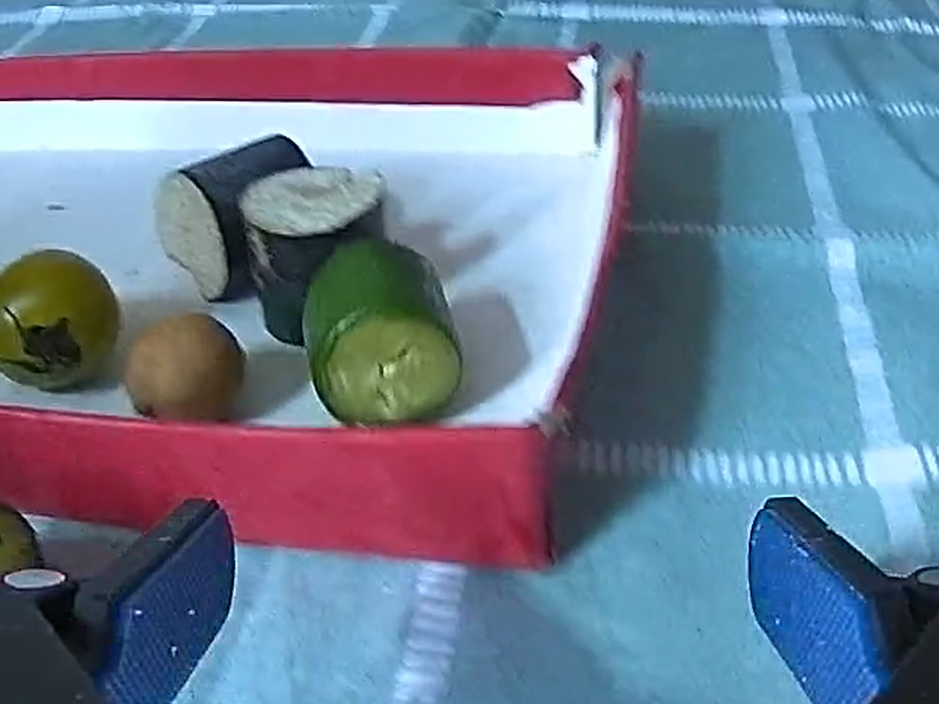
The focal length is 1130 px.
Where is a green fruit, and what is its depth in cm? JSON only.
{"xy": [47, 324], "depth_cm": 24.2}
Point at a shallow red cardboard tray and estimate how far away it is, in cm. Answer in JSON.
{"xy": [524, 139], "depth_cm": 35.7}
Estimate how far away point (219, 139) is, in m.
0.37
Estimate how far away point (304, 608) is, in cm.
19.9
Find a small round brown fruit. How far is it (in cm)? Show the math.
Location: (181, 364)
Endpoints: (124, 367), (243, 367)
Span in the image = 243 - 124 = 119 px
Physical span ~ 2.6 cm
Distance from the camera = focal length * physical span / span in the image = 1130 * 2.6 / 119 = 24.7 cm
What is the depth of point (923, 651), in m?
0.08
